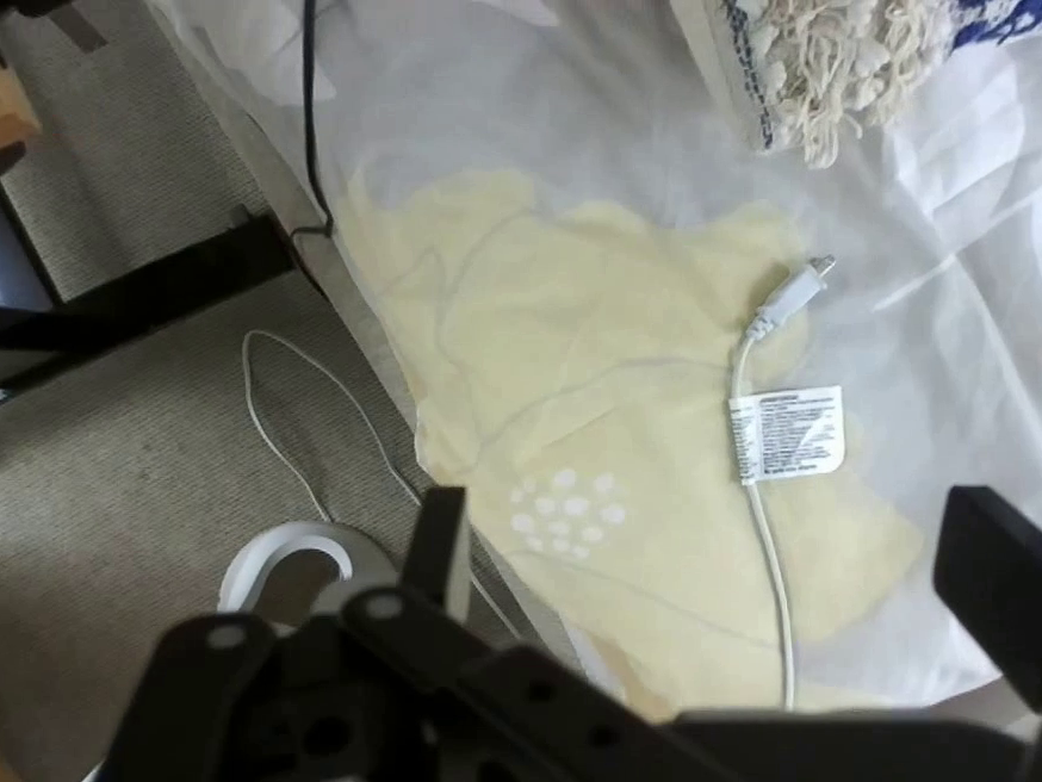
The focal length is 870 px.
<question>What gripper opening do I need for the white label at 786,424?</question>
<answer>About 6.8 centimeters across.</answer>
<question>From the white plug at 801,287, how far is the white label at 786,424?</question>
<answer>About 8.1 centimeters.</answer>
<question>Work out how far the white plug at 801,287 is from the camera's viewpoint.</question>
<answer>I'd estimate 50.8 centimeters.</answer>
